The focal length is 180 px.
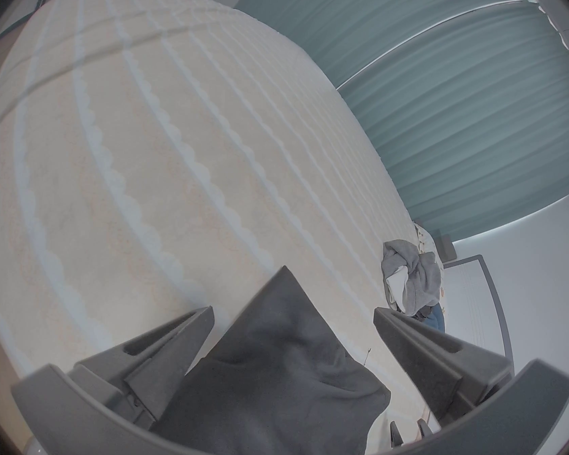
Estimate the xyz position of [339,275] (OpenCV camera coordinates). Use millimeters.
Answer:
(88, 78, 269)

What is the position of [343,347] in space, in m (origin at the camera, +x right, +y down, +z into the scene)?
(0.082, 0.171, 0.212)

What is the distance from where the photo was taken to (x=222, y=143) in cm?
19.9

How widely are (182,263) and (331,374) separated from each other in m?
0.201

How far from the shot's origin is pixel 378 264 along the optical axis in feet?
1.304

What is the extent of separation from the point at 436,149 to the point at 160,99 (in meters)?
1.639

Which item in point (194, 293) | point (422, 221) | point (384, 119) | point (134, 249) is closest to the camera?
point (134, 249)

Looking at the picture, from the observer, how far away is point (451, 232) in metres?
1.226

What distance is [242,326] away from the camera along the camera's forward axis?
0.132 meters

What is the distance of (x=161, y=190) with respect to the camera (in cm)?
13.7

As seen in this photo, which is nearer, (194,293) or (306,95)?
(194,293)

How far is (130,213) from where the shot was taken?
0.114 m

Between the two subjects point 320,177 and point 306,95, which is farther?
point 306,95

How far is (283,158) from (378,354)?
1.367 feet

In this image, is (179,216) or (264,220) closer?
(179,216)

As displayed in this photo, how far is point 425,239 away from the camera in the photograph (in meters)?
0.985

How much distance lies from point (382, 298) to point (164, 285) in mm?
421

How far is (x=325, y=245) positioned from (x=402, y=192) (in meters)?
1.477

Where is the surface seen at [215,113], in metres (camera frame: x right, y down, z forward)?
(-0.095, -0.154, 0.205)

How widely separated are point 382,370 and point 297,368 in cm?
28.9

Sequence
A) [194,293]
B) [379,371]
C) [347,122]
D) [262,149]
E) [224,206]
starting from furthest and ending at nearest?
[347,122], [379,371], [262,149], [224,206], [194,293]

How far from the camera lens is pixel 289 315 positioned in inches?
6.45

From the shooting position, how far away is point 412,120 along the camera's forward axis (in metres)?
1.006
